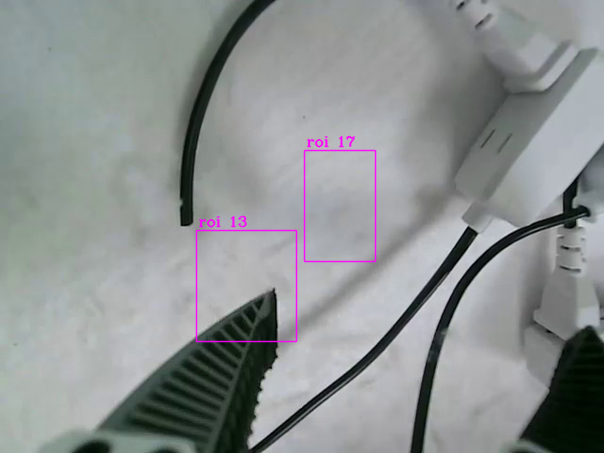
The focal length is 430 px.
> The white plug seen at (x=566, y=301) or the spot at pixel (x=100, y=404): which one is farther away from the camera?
the spot at pixel (x=100, y=404)
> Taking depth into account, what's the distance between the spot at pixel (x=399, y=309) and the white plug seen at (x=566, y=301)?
57mm
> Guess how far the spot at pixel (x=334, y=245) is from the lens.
163mm
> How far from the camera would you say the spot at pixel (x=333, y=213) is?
159mm
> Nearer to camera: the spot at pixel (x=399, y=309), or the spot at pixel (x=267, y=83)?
the spot at pixel (x=267, y=83)
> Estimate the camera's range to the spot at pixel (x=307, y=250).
164mm
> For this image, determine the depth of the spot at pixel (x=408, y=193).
157mm
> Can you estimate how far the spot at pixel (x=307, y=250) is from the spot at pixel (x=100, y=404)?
104mm
